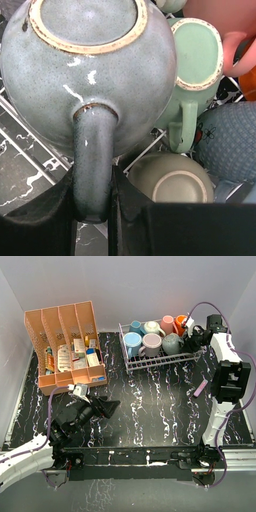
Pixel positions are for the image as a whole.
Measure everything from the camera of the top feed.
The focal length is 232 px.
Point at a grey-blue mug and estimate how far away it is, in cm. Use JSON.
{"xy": [89, 64], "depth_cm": 9.1}
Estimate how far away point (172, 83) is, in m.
0.12
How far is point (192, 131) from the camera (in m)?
0.17
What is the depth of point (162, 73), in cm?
10.4
